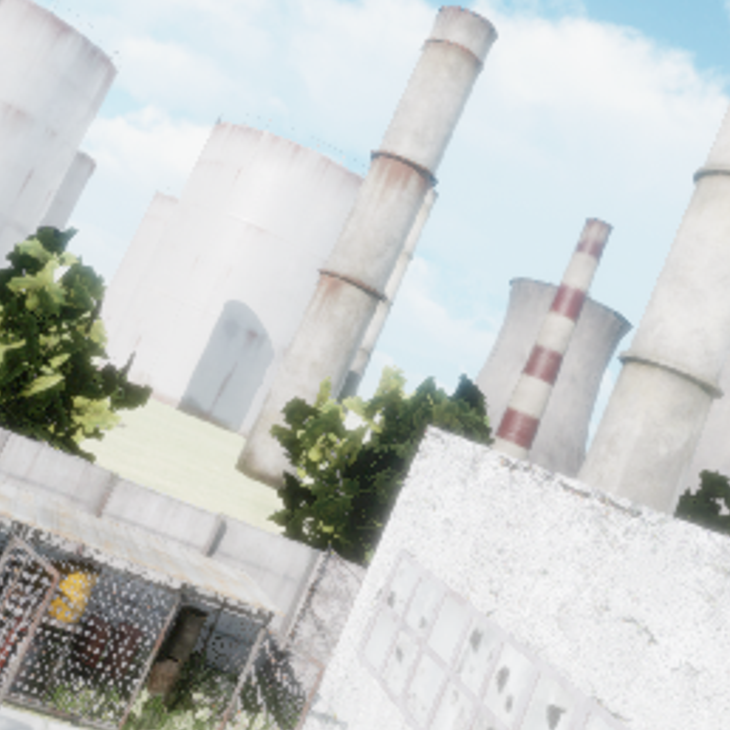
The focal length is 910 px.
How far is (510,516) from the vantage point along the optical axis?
17345 mm

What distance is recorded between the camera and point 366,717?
19.5 metres

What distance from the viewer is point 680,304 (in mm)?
25621

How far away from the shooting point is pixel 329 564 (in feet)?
84.6

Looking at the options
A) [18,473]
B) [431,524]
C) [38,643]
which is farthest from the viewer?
[18,473]

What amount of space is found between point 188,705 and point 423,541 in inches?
255

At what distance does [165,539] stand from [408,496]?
22.1ft

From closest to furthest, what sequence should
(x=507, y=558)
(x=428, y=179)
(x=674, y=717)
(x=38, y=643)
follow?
(x=674, y=717) < (x=507, y=558) < (x=38, y=643) < (x=428, y=179)

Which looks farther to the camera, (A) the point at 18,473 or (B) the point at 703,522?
(B) the point at 703,522

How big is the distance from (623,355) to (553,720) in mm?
9907

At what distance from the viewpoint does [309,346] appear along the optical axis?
71585mm

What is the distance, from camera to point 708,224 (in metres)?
25.8

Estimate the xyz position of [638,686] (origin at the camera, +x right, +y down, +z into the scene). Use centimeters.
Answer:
(372, 424, 1270)

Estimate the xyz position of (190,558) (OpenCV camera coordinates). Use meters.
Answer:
(-3.95, 4.33, 21.70)

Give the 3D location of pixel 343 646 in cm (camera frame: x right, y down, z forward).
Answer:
(-42, 635, 2185)

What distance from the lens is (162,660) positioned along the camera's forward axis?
2114 centimetres

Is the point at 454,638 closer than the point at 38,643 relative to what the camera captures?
No

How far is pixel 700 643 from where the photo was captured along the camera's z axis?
1195 centimetres

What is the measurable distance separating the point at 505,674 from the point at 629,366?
29.8 ft

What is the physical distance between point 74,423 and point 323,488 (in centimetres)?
815

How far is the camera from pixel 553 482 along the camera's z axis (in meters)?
16.5

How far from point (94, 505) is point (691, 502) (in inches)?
746

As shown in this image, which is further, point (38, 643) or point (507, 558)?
point (38, 643)
